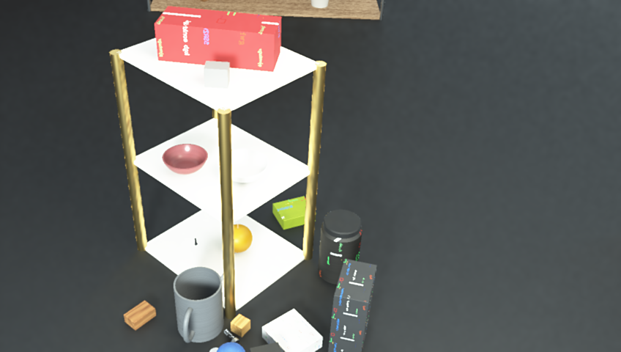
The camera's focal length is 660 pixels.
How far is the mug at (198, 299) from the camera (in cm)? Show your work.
Real size ~ 13.8 cm
Opposite edges: (197, 267), (200, 341)
Size in the image = sqrt((200 - 197)**2 + (341 - 267)**2) = 74 px
Distance = focal length * real size / size in the image = 660 * 13.8 / 74 = 123.1 cm
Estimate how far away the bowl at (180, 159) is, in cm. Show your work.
Real size ~ 8.5 cm
Opposite edges: (162, 159), (206, 159)
Size in the image = 206 - 162 = 44 px
Distance = focal length * real size / size in the image = 660 * 8.5 / 44 = 127.5 cm
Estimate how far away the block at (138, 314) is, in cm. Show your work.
Real size ~ 5.3 cm
Opposite edges: (128, 323), (151, 306)
Size in the image = sqrt((151 - 128)**2 + (323 - 306)**2) = 29 px
Distance = focal length * real size / size in the image = 660 * 5.3 / 29 = 120.6 cm
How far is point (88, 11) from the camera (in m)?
2.43
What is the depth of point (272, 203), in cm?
157.8
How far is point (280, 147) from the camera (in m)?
1.77
